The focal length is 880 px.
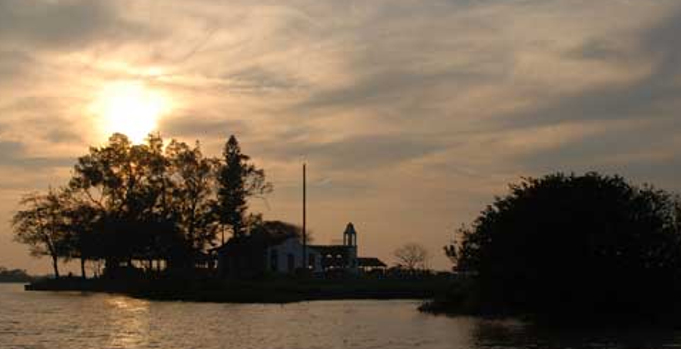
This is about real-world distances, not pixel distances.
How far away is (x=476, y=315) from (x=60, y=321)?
28292 mm

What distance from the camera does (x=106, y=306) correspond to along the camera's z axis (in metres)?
77.0

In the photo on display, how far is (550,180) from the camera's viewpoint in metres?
53.3

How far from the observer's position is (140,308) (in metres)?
75.3

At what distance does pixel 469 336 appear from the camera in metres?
41.0

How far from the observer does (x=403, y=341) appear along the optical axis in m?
38.4

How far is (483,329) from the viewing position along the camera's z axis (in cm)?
4697

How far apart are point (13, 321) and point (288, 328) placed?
1976 centimetres

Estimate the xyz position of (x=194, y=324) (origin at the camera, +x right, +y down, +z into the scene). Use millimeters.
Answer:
(-8849, 9073, 52447)

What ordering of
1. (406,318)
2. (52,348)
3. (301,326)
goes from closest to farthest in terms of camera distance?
(52,348), (301,326), (406,318)

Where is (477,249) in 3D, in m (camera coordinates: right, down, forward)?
(8.71, 4.82, 55.77)

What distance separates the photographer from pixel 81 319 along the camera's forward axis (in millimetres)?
57010

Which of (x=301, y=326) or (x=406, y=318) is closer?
(x=301, y=326)

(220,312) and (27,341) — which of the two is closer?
(27,341)

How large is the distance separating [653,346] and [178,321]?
3072 centimetres

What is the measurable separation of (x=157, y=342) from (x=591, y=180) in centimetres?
2810

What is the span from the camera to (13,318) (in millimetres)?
59060

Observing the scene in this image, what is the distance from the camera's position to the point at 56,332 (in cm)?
4475

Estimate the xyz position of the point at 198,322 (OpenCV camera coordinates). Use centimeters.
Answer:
(-883, 924, 5391)

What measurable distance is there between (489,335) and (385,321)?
41.2ft

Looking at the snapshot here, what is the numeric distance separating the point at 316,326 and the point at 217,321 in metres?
9.25

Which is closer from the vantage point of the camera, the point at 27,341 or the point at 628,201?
the point at 27,341

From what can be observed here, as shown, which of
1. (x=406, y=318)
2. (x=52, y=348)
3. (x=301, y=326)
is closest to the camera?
(x=52, y=348)
